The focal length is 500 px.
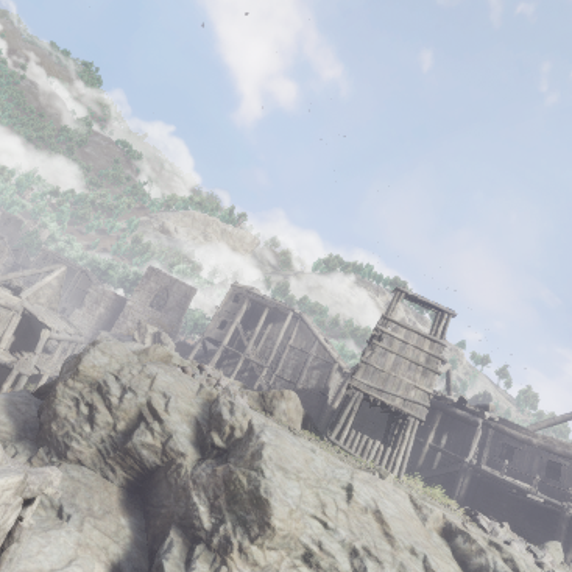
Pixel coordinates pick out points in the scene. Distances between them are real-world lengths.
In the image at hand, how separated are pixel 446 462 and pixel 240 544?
1964cm

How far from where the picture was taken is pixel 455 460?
98.0ft

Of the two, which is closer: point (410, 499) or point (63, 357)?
point (410, 499)

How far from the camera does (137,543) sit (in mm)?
15331

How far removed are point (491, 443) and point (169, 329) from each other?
37.4 metres

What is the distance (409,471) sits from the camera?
94.6 ft

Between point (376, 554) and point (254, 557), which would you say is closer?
point (254, 557)

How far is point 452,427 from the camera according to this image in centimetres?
3077

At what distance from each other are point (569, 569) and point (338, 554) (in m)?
13.3

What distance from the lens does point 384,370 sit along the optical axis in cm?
2426

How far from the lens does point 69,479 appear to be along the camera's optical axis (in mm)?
16303

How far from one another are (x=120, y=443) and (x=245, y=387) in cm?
1095

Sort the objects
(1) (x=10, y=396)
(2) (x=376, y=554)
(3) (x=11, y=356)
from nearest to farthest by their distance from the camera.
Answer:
(2) (x=376, y=554) < (1) (x=10, y=396) < (3) (x=11, y=356)

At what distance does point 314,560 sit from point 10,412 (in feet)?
39.2

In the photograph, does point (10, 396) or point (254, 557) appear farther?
point (10, 396)

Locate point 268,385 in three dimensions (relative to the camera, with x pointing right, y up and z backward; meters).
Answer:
(-1.44, -8.62, -44.86)

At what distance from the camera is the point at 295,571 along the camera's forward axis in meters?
14.1

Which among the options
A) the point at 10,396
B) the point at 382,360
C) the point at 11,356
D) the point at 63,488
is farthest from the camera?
the point at 11,356

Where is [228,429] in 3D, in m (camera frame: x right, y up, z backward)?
(-1.85, -4.61, -16.80)

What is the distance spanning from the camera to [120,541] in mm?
15129

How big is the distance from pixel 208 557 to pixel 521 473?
1872cm

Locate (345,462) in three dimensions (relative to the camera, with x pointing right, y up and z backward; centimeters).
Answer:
(225, -655, -1944)

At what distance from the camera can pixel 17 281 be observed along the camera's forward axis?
38.5 m
